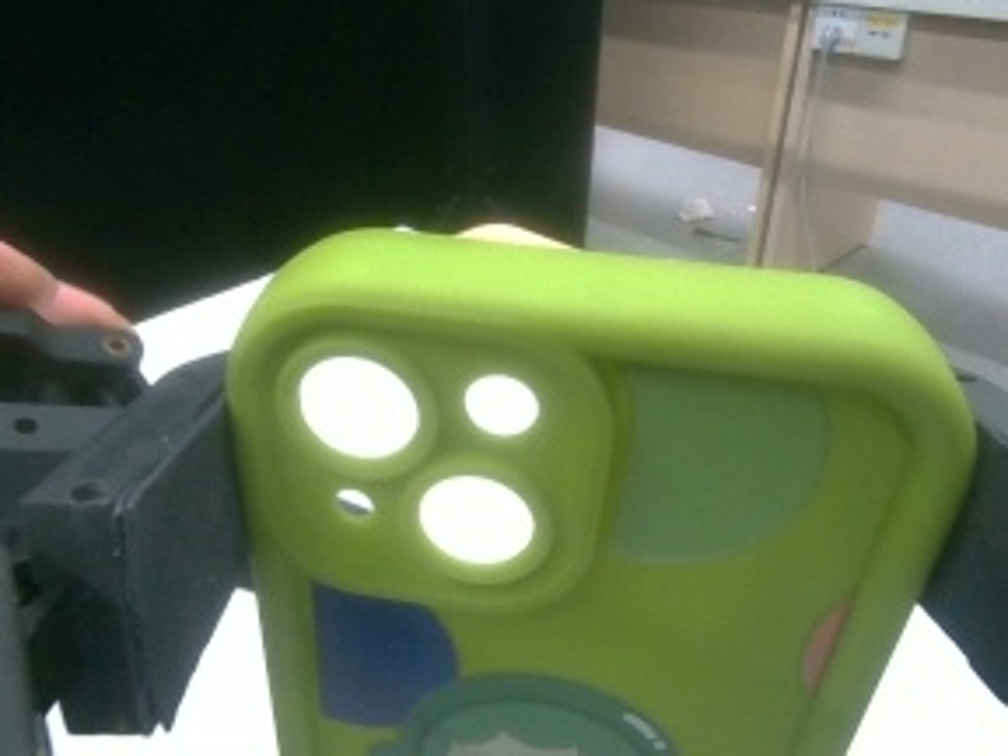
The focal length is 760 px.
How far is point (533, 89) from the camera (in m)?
1.446
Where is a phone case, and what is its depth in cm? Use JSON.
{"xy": [607, 463], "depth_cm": 7.7}
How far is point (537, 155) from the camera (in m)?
1.509
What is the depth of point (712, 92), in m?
1.685
